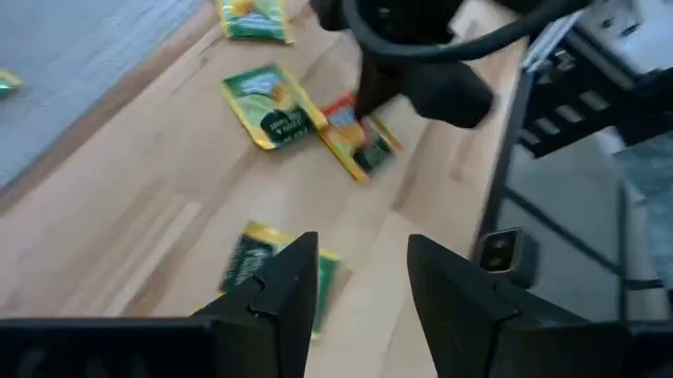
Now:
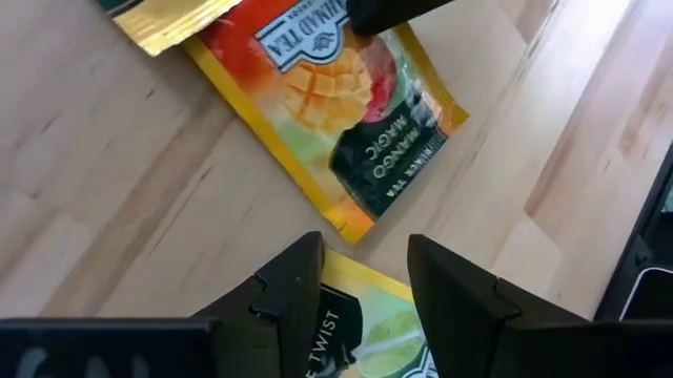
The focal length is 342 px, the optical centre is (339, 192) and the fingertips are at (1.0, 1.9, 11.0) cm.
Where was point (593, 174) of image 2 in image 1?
[436, 190]
